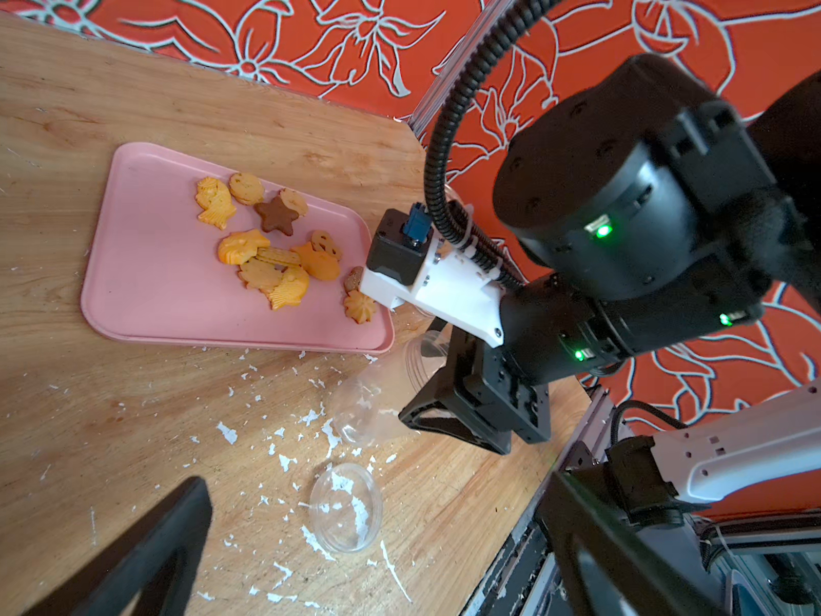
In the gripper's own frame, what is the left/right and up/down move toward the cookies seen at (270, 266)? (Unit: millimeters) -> left by 113 millimeters, down by 53 millimeters
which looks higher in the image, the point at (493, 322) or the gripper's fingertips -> the point at (493, 322)
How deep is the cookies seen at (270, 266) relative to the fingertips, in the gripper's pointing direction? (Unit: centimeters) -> roughly 28.9 centimeters
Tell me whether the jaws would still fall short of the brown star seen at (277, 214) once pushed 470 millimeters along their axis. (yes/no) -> no
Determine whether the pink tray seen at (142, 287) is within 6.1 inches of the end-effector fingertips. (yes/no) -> no
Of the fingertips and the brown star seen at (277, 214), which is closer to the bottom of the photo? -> the fingertips
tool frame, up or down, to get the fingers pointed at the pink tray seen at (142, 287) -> down
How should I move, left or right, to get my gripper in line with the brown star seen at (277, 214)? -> left
